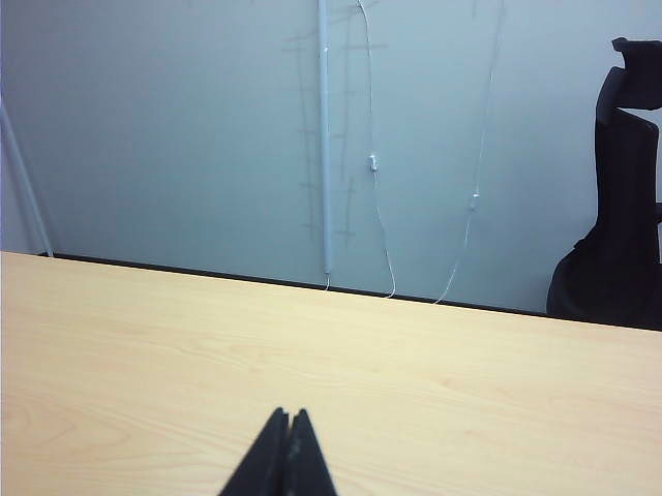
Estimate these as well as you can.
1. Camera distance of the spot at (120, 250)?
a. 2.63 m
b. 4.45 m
a. 2.63 m
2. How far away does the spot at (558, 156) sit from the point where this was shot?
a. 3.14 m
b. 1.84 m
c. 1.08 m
b. 1.84 m
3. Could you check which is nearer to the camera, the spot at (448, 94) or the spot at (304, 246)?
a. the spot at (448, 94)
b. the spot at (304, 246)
a. the spot at (448, 94)
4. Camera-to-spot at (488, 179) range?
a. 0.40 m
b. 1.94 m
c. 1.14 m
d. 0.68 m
b. 1.94 m
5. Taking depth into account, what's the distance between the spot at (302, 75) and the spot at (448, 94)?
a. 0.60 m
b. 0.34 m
a. 0.60 m
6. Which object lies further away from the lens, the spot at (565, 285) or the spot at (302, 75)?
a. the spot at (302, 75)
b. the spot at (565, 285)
a. the spot at (302, 75)
